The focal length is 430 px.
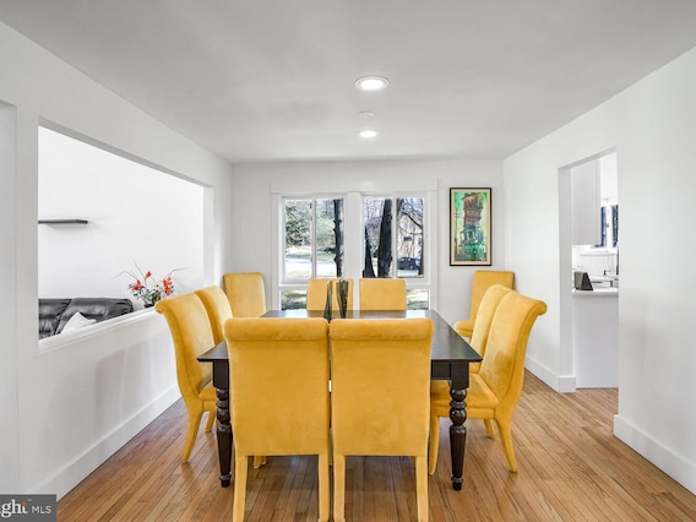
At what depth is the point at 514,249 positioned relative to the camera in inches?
188

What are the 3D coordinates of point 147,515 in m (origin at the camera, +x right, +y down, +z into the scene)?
(-0.97, 1.23, 2.09)

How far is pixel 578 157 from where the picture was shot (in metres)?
3.34

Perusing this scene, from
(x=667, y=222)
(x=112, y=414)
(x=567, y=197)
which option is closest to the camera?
(x=667, y=222)

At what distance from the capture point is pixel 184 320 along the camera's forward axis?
251 centimetres

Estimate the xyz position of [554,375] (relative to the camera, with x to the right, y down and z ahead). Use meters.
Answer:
(1.88, 1.04, 3.80)

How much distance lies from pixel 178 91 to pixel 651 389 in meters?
3.45

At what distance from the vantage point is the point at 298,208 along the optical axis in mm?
5340

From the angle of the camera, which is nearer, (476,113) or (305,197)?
(476,113)

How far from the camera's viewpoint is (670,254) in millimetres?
2323

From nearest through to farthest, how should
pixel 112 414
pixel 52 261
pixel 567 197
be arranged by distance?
1. pixel 112 414
2. pixel 567 197
3. pixel 52 261

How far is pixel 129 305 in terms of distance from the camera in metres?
4.34

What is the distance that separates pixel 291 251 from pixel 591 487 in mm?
3947

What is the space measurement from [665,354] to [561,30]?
1.86 m

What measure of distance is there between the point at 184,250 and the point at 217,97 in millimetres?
2212

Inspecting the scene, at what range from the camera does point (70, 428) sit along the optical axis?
2404 mm

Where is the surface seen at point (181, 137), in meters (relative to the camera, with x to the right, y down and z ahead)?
(-1.45, -1.08, 3.79)

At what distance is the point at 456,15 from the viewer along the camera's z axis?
182cm

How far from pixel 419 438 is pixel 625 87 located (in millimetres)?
2536

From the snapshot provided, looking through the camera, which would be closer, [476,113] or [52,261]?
[476,113]

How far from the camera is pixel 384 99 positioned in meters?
2.90

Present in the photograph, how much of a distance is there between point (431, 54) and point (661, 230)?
1.66m

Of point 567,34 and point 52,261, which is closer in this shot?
point 567,34
